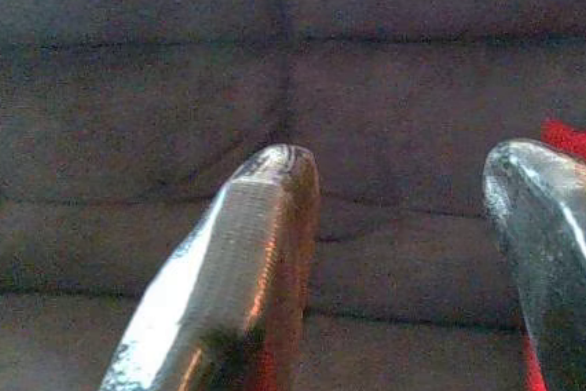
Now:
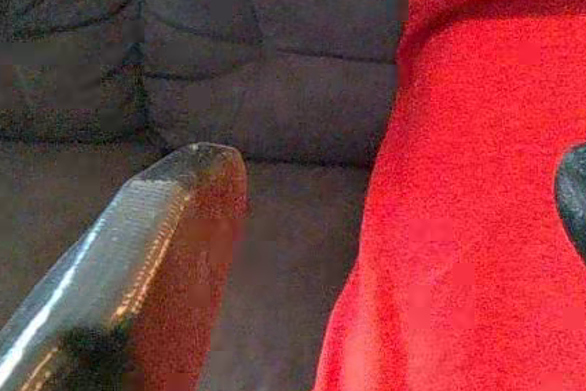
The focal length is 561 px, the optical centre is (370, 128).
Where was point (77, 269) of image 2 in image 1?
on the gripper
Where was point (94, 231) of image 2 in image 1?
on the gripper
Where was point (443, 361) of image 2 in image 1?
out of view
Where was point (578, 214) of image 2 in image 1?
on the gripper
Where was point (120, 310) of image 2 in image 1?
on the gripper
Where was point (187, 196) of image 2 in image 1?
on the gripper
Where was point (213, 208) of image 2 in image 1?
on the gripper
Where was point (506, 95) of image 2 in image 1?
out of view
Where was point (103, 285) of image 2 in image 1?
on the gripper
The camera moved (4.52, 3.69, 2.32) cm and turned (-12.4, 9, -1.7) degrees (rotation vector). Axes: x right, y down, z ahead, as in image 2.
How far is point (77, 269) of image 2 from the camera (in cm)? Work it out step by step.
Same point in image 1: it moves with the camera, so can't triangulate
Depth ≈ 6.0 cm
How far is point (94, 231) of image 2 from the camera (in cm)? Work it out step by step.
Same point in image 1: it moves with the camera, so can't triangulate
Depth ≈ 6.5 cm
